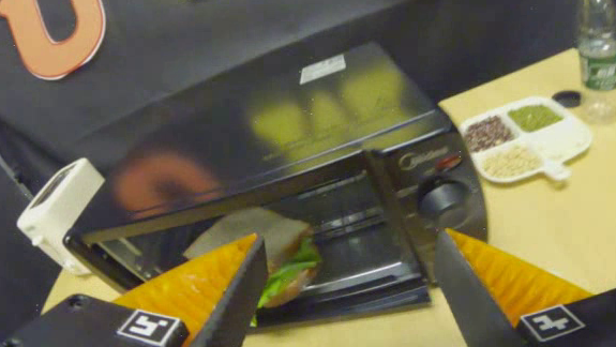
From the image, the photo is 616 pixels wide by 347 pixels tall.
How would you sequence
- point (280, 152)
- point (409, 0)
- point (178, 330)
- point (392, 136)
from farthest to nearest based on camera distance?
point (409, 0) → point (280, 152) → point (392, 136) → point (178, 330)

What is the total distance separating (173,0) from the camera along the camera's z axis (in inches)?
22.33

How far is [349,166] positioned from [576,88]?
1.563 ft

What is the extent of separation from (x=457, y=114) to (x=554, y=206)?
0.27 metres

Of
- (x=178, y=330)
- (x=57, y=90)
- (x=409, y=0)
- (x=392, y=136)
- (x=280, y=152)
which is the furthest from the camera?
(x=57, y=90)

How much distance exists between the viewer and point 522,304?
8.4 cm

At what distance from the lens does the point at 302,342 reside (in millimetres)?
316

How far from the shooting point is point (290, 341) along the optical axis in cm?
32.2

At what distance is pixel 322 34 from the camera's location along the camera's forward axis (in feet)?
1.96

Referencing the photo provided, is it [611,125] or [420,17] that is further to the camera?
[420,17]

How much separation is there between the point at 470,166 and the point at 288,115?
0.16m

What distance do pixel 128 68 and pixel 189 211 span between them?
1.975 feet

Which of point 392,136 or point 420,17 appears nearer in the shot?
point 392,136

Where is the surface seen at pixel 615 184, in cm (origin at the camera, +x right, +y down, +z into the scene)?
(33.9, 3.9, 27.3)

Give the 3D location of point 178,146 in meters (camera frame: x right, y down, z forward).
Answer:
(-0.135, -0.027, 0.342)

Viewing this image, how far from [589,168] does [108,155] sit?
0.99m

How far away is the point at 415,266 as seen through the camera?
287 mm

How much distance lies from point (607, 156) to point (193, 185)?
452 millimetres

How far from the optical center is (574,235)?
26.7cm

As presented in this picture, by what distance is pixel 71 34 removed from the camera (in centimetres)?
59.6

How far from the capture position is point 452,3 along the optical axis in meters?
0.54

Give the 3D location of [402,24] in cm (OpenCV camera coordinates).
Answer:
(17.7, -31.3, 57.1)
